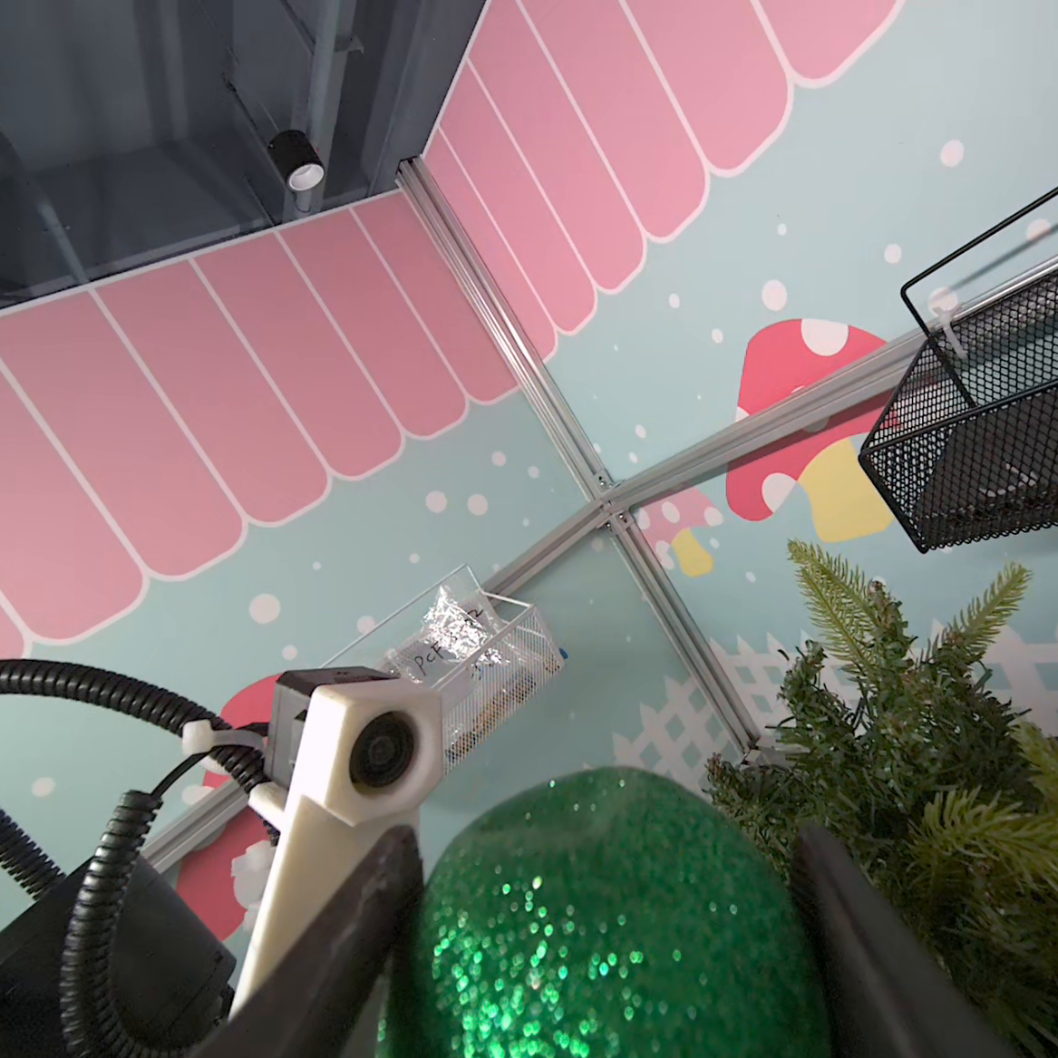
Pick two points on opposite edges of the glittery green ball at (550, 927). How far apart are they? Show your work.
Real size ~ 4.8 cm
Opposite edges: (414, 927), (800, 927)
Size in the image = 800 - 414 = 386 px
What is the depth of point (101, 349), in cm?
64.9
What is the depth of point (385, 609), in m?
0.752
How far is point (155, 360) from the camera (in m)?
0.672
